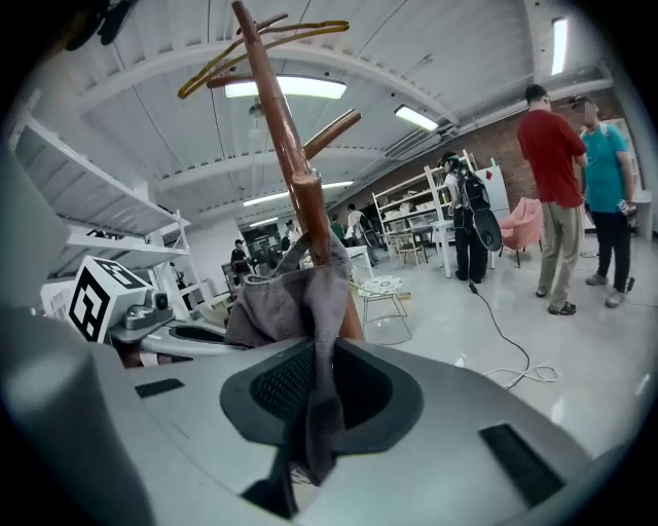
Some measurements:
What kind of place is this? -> It is a large indoor workspace with a shiny pale floor and a white ceiling.
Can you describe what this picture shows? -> A fisheye view of a large indoor workspace shows a grey cloth hanging on a brown wooden stand up close, with shelves, chairs and several people in the background.
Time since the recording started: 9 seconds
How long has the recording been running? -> It has been running for 9 seconds.
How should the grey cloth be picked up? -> Pinch a fold and lift gently.
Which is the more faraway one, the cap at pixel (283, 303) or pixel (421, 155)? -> It's pixel (421, 155).
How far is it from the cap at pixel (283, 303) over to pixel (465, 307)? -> 6 ft
